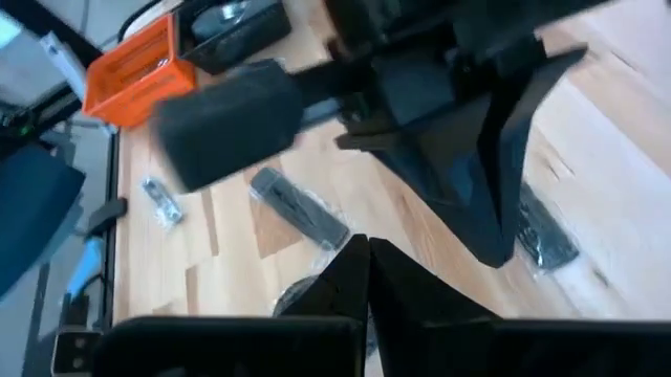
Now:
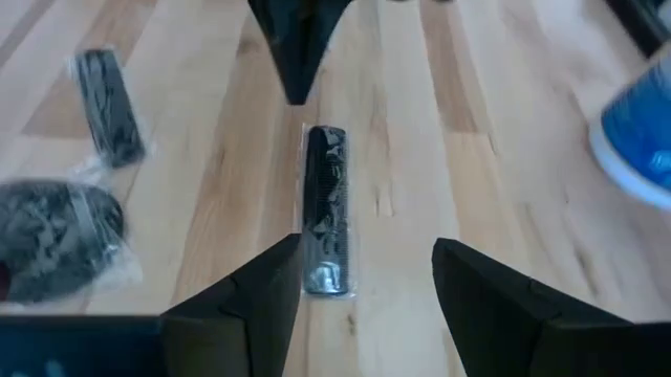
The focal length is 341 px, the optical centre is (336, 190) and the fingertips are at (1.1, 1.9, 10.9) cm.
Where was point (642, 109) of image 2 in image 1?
out of view
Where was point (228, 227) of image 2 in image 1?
[448, 248]
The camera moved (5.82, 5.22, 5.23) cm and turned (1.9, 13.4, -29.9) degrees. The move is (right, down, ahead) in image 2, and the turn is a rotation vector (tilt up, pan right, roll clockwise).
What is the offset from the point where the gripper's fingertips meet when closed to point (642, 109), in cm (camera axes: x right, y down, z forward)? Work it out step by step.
Same point in image 1: out of view, so can't triangulate
Depth by eye ≈ 22.9 cm
Right of the camera ≈ 20.8 cm
Down from the camera ≈ -5.5 cm
From the fingertips = (right, down, depth) - fingertips = (20.8, -5.5, 22.9) - (1.1, 1.9, 10.9) = (19.7, -7.4, 12.0) cm
Is that point where the fingertips would close? no
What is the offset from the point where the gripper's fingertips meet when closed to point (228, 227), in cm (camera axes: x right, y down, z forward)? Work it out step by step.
Same point in image 1: (448, 248)
Lens distortion: small
With the camera's turn undone = (448, 248) rotated by (-1.9, -13.4, 29.9) degrees = (324, 284)
Shift in x = 324 - 228 = 96 px
Pixels from centre = 324 - 336 = -12 px
Depth = (focal length * move right - pixels from centre * move ahead) / shift = (341 * 5.82 - (-12) * 5.23) / 96 = (1984.62 - (-62.76)) / 96 = 2047.38 / 96 = 21.3 cm
Right of the camera = (x - centre x) * depth / focal length = (228 - 336) * 21.3 / 341 = -6.7 cm
Down from the camera = (y - centre y) * depth / focal length = (227 - 190) * 21.3 / 341 = 2.3 cm
From the fingertips = (right, down, depth) - fingertips = (-6.7, 2.3, 21.3) - (1.1, 1.9, 10.9) = (-7.8, 0.4, 10.4) cm
Is that point where the fingertips would close? no
